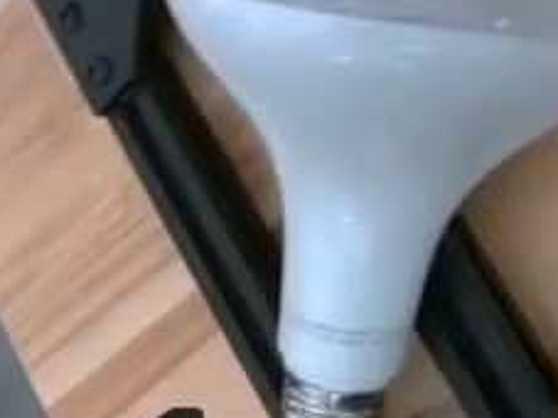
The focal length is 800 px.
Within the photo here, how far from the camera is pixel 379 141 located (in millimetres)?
163

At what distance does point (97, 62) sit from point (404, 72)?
0.124 meters

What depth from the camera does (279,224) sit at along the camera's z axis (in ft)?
0.758

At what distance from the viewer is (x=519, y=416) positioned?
188mm

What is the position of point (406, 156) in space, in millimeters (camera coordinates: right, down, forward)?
(26, -11, 165)

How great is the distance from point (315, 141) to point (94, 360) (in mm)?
154

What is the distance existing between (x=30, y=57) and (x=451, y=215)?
17.1 cm

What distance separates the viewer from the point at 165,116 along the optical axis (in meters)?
0.237

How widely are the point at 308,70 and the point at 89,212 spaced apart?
145 mm

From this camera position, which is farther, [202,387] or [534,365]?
[202,387]

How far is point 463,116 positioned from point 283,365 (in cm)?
8.3

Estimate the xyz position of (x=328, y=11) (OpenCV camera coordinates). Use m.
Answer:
(0.009, -0.035, 0.148)

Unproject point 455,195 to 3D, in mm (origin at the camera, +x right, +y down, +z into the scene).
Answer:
(39, -3, 175)

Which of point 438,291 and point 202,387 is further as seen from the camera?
point 202,387

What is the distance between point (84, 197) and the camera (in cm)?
28.0

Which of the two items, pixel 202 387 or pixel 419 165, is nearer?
pixel 419 165

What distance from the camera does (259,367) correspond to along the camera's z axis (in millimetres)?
227

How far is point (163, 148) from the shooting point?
0.238 meters

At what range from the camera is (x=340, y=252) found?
18.2 centimetres

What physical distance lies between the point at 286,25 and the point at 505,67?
1.61 inches

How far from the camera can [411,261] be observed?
0.185m
